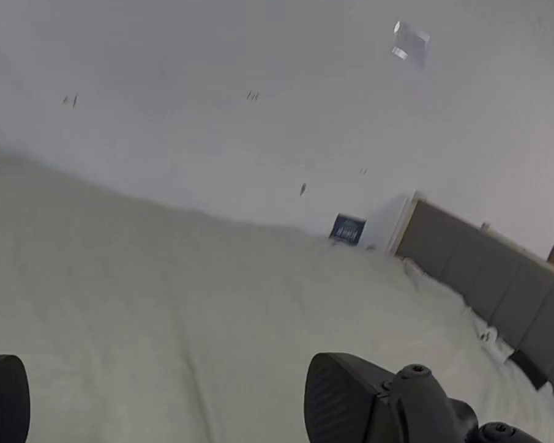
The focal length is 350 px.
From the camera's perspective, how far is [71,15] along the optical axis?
0.902 meters

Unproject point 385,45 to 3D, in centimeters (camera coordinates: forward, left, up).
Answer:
(142.1, -53.5, 75.8)

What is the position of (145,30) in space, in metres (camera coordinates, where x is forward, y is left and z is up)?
(1.027, 0.421, 0.673)

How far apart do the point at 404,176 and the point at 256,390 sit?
1440mm

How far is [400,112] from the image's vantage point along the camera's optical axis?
1563 mm

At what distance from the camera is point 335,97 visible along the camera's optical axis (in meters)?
1.406

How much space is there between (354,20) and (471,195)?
1249mm

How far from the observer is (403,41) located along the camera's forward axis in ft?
4.758

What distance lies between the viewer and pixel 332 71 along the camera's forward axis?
136.0cm

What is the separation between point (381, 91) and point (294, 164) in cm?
54.1

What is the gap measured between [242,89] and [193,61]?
0.211 m

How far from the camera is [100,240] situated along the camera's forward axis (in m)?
0.717

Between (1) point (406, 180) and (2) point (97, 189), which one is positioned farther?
(1) point (406, 180)

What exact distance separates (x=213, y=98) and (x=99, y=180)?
52.6cm

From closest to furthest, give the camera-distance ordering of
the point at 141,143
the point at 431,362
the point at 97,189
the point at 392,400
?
the point at 392,400 < the point at 431,362 < the point at 97,189 < the point at 141,143

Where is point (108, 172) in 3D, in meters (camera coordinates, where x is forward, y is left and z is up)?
(1.150, 0.606, 0.177)

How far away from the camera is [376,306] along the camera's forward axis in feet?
3.313

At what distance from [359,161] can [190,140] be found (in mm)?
766

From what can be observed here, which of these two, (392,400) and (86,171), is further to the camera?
(86,171)

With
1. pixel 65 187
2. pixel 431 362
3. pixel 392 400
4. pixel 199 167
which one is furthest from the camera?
pixel 199 167

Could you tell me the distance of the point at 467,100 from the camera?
5.655 feet

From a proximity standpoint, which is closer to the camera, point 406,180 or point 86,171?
point 86,171

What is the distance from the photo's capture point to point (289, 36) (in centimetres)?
124.1
